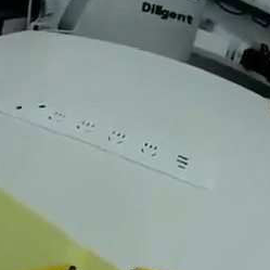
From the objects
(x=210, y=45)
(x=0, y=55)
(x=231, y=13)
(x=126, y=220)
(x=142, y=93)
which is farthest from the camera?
(x=231, y=13)

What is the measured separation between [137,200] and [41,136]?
13.3 cm

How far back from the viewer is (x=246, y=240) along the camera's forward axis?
0.19 m

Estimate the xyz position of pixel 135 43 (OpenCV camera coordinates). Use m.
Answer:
(0.028, -0.989, 2.350)

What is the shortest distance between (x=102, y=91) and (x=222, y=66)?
2.00 metres

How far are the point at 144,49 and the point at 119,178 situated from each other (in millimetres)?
2349

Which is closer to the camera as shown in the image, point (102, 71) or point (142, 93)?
point (142, 93)

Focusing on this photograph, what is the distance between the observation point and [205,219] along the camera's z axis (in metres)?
0.20

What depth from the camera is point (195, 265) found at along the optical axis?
0.520 ft

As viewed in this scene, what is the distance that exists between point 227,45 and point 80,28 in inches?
63.41

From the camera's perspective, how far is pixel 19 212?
15.6 cm

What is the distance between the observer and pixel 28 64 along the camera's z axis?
17.80 inches

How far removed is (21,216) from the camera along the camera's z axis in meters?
0.15

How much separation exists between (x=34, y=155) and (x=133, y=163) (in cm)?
10.6

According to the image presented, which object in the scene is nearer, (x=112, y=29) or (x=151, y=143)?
(x=151, y=143)

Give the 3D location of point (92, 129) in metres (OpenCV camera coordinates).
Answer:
(-0.052, -0.007, 0.283)

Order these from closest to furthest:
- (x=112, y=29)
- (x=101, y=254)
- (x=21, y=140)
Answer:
(x=101, y=254) < (x=21, y=140) < (x=112, y=29)

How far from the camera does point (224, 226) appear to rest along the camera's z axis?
0.659ft

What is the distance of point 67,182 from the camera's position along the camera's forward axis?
19.9cm

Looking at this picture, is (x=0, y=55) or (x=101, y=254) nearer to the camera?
(x=101, y=254)

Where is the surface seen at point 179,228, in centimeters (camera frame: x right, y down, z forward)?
(4.1, 8.0, 18.7)

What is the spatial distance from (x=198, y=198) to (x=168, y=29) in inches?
91.16

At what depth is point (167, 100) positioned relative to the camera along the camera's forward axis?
42.4 centimetres
